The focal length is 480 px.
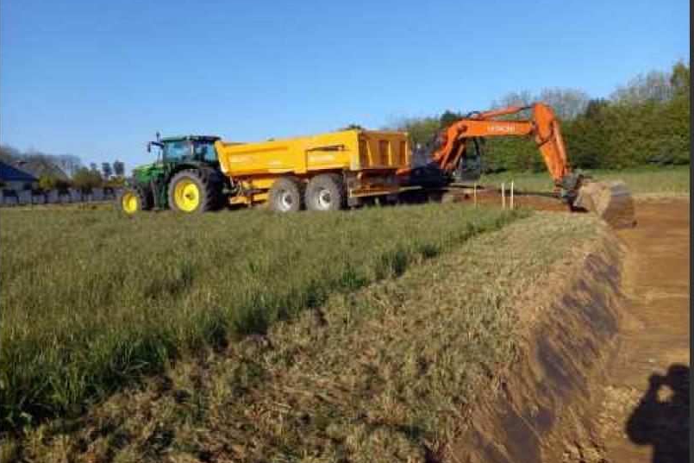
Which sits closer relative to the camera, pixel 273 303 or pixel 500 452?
pixel 500 452

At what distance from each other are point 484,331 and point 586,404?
3.36 ft

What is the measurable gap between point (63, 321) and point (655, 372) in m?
5.15

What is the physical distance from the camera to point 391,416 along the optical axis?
274cm

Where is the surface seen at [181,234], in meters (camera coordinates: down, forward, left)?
(0.05, 9.00, 3.09)

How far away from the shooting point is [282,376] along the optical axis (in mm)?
3171

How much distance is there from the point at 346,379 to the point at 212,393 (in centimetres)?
84

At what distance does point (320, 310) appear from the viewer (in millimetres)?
4404

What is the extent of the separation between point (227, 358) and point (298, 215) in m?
9.05

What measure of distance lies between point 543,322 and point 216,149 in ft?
42.0

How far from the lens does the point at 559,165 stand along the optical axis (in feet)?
44.0

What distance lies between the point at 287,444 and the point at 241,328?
151cm

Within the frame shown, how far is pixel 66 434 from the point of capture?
2374 millimetres

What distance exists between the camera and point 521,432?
3077 mm

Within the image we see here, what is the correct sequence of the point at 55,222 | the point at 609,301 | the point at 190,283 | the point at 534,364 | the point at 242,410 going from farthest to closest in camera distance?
the point at 55,222
the point at 609,301
the point at 190,283
the point at 534,364
the point at 242,410

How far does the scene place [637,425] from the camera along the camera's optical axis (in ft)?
12.2

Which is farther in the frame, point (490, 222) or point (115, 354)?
point (490, 222)

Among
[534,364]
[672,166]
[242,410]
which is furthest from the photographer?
[672,166]

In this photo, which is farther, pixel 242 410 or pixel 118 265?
pixel 118 265

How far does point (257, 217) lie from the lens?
12074 millimetres

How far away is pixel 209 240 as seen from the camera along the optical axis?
8008mm

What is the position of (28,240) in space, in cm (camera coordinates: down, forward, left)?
(16, 874, 579)

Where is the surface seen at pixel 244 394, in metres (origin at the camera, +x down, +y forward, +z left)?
(0.98, 2.90, 0.62)
